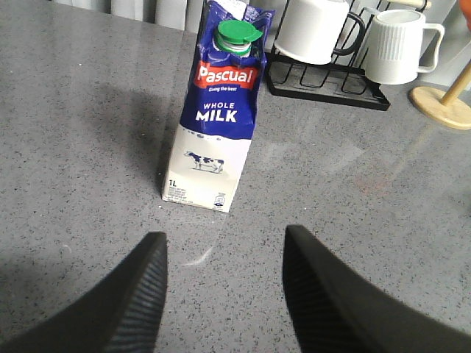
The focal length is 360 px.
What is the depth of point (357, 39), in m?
0.57
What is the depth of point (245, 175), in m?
0.45
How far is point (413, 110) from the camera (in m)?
0.68
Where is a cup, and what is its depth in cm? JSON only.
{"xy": [396, 34], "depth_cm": 56.1}
